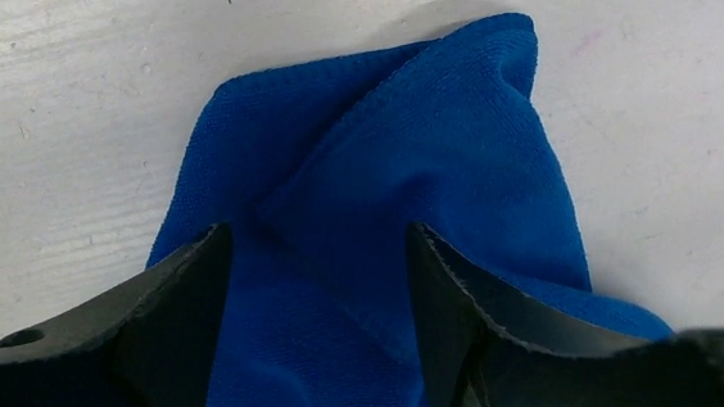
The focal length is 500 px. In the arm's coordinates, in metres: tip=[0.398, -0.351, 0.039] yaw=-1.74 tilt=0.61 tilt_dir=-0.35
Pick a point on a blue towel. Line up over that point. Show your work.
Blue towel: pixel (317, 155)
Where the gripper would land: (315, 211)
Gap right in the picture ≈ 0.000 m
Gap up in the picture ≈ 0.019 m
Picture right, in the arm's axes = (cos(yaw), sin(yaw)) = (cos(-1.74), sin(-1.74)) = (-0.168, -0.986)
Picture up, in the arm's axes = (-sin(yaw), cos(yaw)) = (0.986, -0.168)
Move = gap right * picture right + gap up * picture up = 0.000 * (-0.168, -0.986) + 0.019 * (0.986, -0.168) = (0.019, -0.003) m
Target = tip + move = (0.398, -0.351) + (0.019, -0.003) = (0.417, -0.354) m
Length of the move = sqrt(0.019^2 + (-0.003)^2) = 0.019 m
Lined up to begin with (within 0.02 m)? 0.019 < 0.02, so yes
